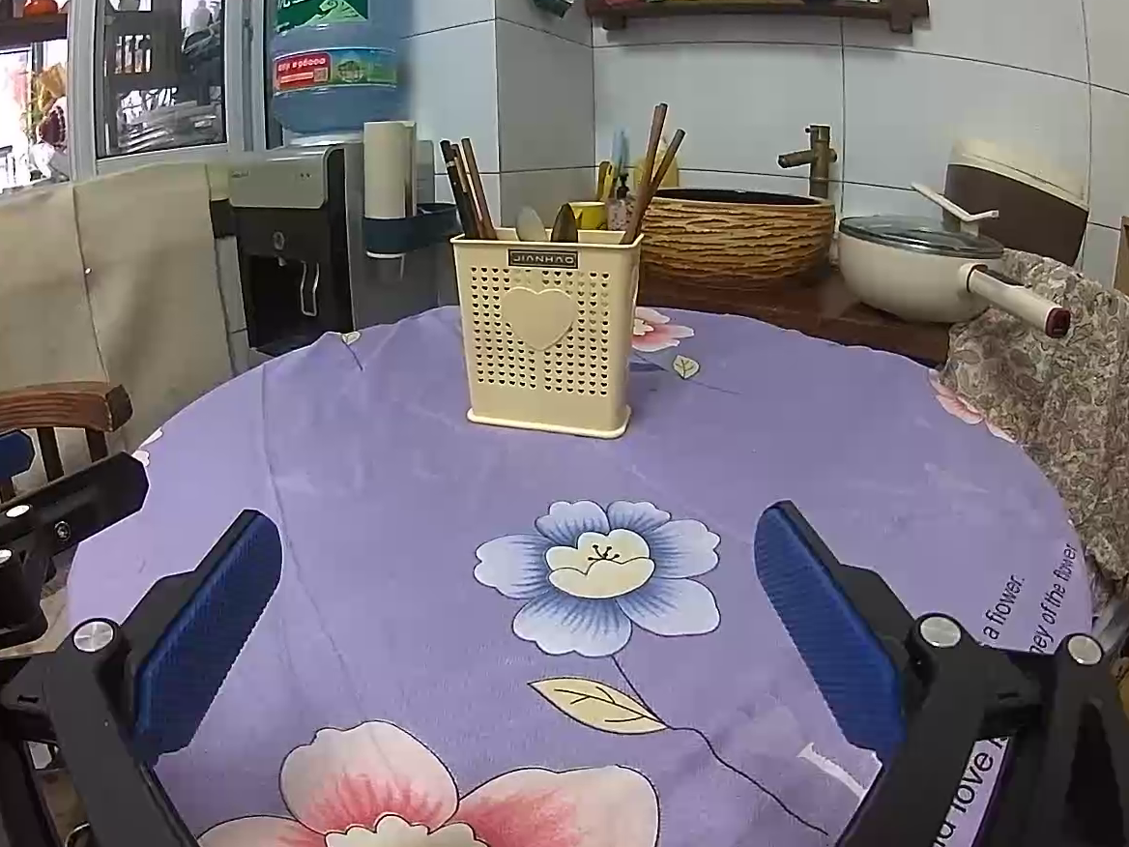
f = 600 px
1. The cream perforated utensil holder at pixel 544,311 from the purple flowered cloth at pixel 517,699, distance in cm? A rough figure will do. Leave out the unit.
28
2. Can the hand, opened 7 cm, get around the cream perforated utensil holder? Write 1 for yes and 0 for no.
0
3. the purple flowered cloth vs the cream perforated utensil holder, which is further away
cream perforated utensil holder
